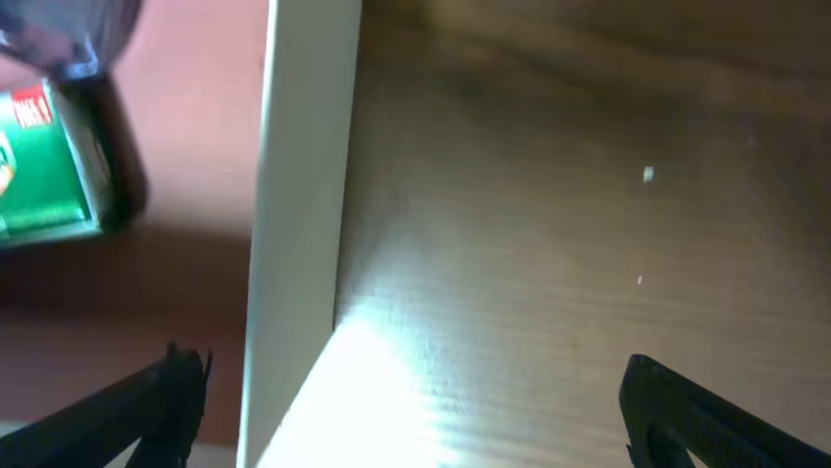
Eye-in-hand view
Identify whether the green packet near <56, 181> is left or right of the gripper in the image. The answer is left.
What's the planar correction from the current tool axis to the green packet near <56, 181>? Move 130 mm left and 25 mm up.
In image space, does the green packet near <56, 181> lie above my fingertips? Yes.
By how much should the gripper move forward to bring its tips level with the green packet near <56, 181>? 73 mm along the approach axis.
